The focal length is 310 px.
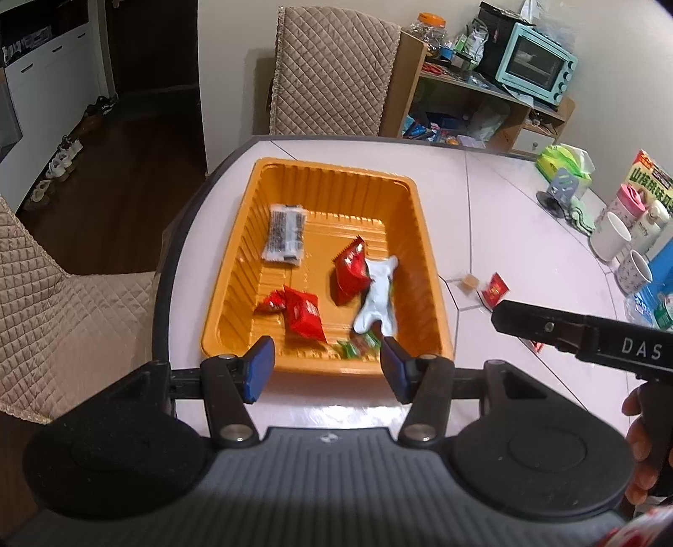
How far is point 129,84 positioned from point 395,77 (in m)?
2.542

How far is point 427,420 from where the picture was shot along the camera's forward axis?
0.209ft

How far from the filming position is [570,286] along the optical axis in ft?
1.438

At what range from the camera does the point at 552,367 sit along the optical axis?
0.338 metres

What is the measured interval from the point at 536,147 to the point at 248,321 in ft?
5.053

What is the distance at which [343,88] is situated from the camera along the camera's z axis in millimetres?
1031

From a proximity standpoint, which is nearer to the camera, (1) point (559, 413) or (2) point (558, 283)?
(1) point (559, 413)

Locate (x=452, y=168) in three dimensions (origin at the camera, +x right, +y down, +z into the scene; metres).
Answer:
(0.257, -0.201, 0.589)

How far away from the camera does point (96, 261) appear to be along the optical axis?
1.170 metres

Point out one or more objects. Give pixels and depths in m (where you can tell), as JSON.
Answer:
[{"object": "clear dark-filled packet", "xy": [284, 234]}, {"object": "small green candy", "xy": [358, 344], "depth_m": 0.309}, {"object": "white wrapper", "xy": [377, 295], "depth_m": 0.339}]

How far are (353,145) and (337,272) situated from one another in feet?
1.102

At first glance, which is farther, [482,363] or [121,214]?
[121,214]

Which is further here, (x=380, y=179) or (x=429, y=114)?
(x=429, y=114)

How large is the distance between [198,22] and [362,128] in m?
0.823

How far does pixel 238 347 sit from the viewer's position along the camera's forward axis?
0.934 ft

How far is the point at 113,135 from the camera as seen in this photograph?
179.2 centimetres

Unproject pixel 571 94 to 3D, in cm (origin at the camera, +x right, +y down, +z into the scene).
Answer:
(118.1, -83.3, 99.7)

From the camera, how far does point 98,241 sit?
4.053 feet
